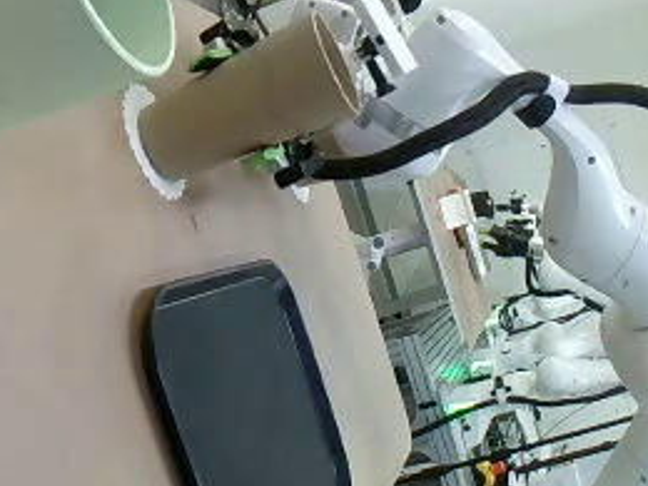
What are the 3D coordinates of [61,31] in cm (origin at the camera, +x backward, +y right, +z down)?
(-28.0, -8.4, -7.0)

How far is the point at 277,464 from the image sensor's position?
787mm

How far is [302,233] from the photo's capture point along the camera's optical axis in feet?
3.80

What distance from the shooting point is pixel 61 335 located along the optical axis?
1.648 feet

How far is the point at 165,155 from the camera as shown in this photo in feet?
2.37

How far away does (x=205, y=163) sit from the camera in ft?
2.42

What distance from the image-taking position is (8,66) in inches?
11.45

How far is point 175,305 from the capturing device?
679 millimetres

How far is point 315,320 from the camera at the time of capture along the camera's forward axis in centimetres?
107.8

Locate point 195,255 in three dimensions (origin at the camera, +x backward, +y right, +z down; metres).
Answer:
(-0.760, -0.108, 0.009)

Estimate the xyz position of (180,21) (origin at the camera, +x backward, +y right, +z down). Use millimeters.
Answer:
(-937, -151, -238)

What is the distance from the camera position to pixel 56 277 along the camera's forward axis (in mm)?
519
